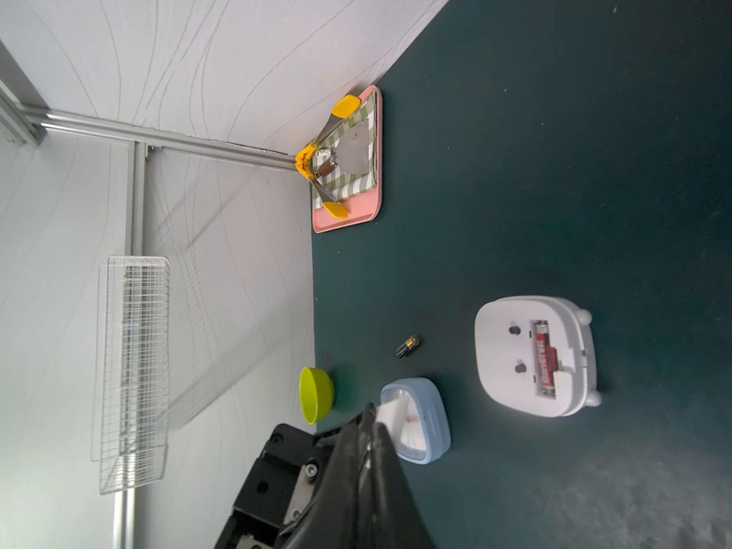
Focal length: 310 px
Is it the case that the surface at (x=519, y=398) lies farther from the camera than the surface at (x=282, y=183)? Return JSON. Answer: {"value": false}
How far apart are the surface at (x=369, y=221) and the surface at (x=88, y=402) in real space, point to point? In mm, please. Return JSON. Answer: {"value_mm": 615}
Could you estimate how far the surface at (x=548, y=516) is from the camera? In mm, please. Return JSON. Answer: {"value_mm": 283}
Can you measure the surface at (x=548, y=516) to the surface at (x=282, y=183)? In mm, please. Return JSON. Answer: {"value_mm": 771}
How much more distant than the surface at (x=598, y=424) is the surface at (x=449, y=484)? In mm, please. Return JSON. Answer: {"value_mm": 132}
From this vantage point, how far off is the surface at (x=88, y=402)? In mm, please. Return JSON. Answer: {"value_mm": 562}
